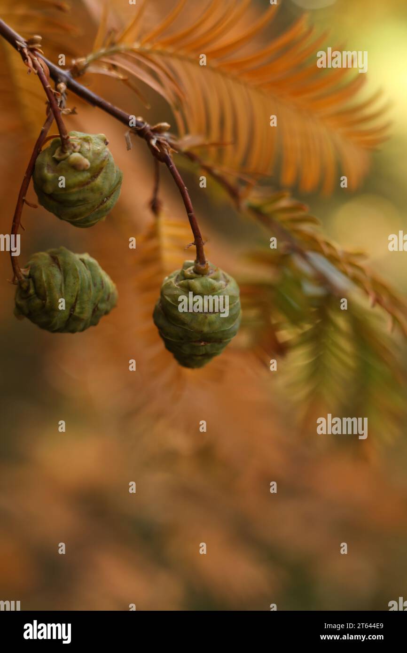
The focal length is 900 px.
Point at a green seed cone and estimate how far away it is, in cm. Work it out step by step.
Pixel: (196, 326)
Edge pixels: (191, 366), (209, 264)
Apparent size = sqrt((209 - 191)**2 + (366 - 264)**2) = 104 px
Physical size ~ 2.0 cm
Depth = focal length * physical size / apparent size = 900 * 2.0 / 104 = 17.3 cm
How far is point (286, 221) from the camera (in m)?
0.221
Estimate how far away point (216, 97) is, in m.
0.227
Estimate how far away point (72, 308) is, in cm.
17.2
